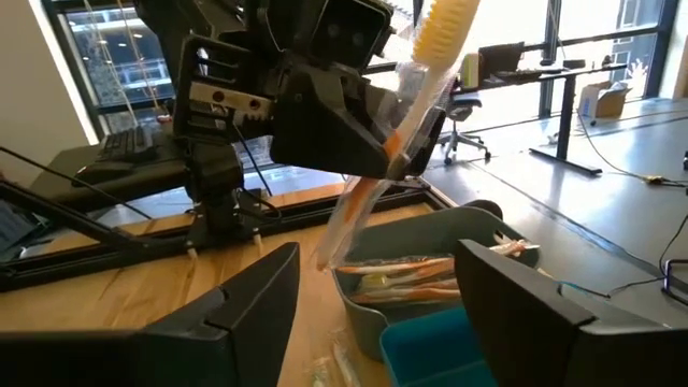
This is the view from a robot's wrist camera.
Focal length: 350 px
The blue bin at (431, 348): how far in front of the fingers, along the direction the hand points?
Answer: roughly 5.6 inches
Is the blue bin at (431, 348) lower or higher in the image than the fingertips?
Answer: lower
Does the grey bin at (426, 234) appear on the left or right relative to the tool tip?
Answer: right
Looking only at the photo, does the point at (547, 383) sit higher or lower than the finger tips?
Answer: lower
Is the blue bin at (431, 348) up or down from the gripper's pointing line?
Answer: down
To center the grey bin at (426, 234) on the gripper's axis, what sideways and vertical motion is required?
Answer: right: 3.3 inches; down: 5.8 inches
